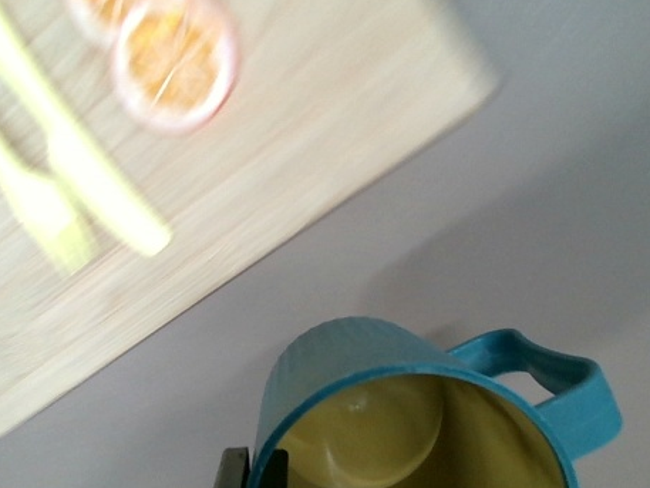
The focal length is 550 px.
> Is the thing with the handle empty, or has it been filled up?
It looks empty
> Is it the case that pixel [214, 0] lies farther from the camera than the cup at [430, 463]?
Yes.
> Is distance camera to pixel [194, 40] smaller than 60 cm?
Yes.
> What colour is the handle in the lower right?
Teal blue
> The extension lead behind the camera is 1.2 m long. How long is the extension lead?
1.2 m
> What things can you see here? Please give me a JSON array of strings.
["mug", "wooden board", "citrus slices", "yellow utensils", "gripper tip"]
